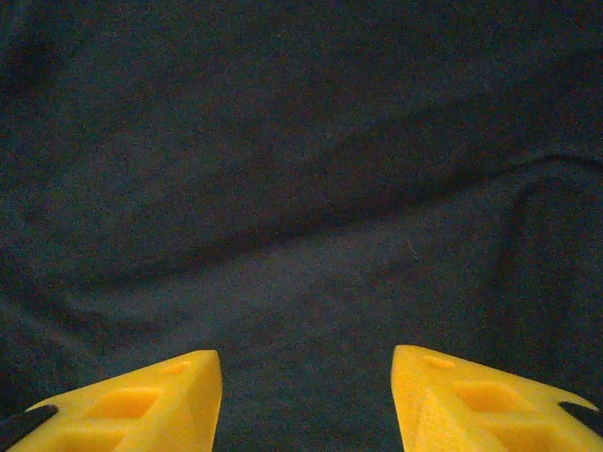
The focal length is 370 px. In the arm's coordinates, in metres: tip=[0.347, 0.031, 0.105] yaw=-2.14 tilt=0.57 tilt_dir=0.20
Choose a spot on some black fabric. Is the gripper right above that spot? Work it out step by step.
Black fabric: pixel (300, 190)
Going straight down, the gripper lands at: (383, 292)
Gap right in the image ≈ -0.040 m
Gap up in the image ≈ 0.050 m
Image right, in the arm's axes = (cos(yaw), sin(yaw)) = (cos(-2.14), sin(-2.14)) = (-0.539, -0.842)
Image up, in the arm's axes = (-sin(yaw), cos(yaw)) = (0.842, -0.539)
Move = gap right × image right + gap up × image up = -0.040 × (-0.539, -0.842) + 0.050 × (0.842, -0.539) = (0.064, 0.007) m
Goal = tip + move = (0.347, 0.031) + (0.064, 0.007) = (0.411, 0.038) m
Length of the move = √(0.064² + 0.007²) = 0.064 m
Lined up (within 0.02 m)? 0.064 ≥ 0.02, so no
